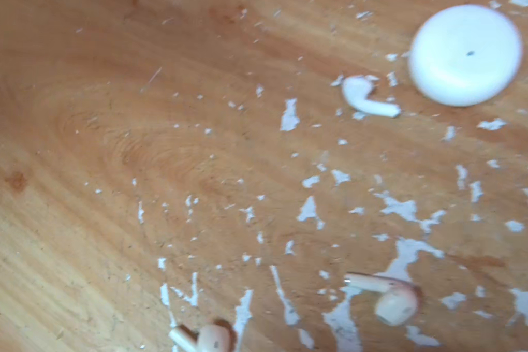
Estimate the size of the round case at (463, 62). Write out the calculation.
Real size ≈ 4.9 cm
Opposite edges: (449, 105), (482, 6)
Size in pixels = sqrt((482 - 449)^2 + (105 - 6)^2) = 104 px
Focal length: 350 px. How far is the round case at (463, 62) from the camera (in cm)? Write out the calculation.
Distance from the camera = focal length * real size / size in pixels = 350 * 4.9 / 104 = 16.5 cm
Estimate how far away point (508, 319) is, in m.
0.153
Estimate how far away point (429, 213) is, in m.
0.171
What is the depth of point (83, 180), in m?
0.214
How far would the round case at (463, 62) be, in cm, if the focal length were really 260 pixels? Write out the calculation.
Distance from the camera = focal length * real size / size in pixels = 260 * 4.9 / 104 = 12.2 cm
